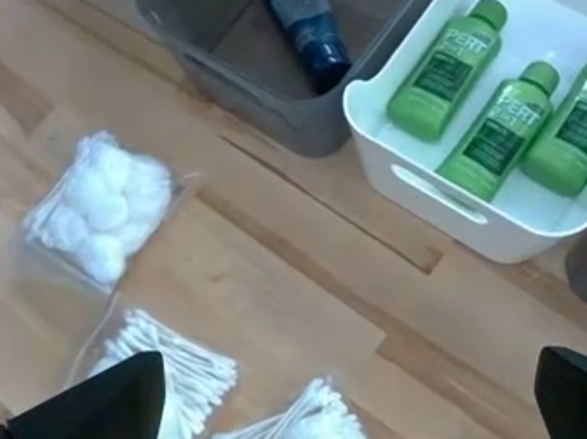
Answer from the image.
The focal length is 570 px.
**Question:** How do I reposition the tool tip sideways and up or down so it's aimed at the white tray at <549, 94>? Use a full sentence.
**Answer:** The horizontal and vertical correction to target the white tray at <549, 94> is 13.4 centimeters to the right and 4.2 centimeters up.

**Question:** How far do the arm's fingertips sit from the small black tube at <305, 23>? Use a full sentence.
**Answer:** The gap between the jaw tips and the small black tube at <305, 23> is about 32.1 centimeters.

**Question:** How deep is the white tray at <549, 94> relative to the fingertips, in the gripper's pointing direction? Use a full sentence.
**Answer:** Along the gripper's pointing direction, the white tray at <549, 94> lies ahead of the fingertips by 26.7 centimeters.

